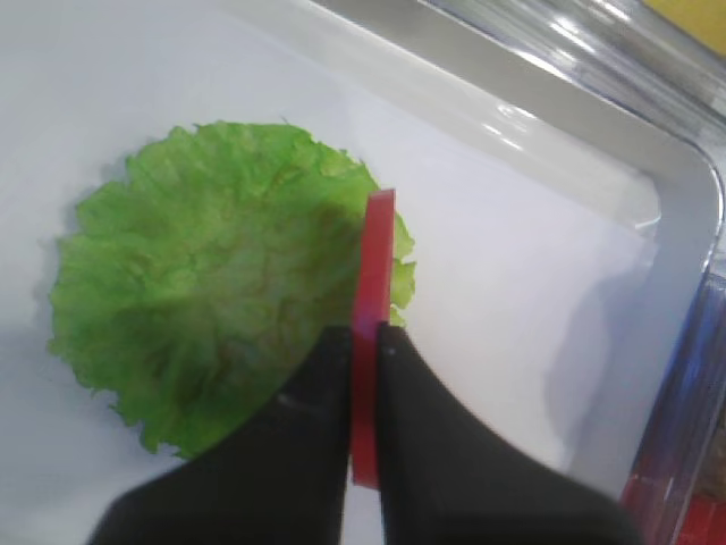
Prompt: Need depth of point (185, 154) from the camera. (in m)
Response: 0.182 meters.

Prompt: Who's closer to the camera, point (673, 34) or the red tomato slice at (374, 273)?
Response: The red tomato slice at (374, 273).

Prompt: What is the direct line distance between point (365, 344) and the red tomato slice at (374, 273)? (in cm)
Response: 1.7 centimeters.

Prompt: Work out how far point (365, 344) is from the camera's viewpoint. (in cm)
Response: 11.8 centimeters.

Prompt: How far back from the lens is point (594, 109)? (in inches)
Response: 8.7 inches.

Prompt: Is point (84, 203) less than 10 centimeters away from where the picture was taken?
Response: No.

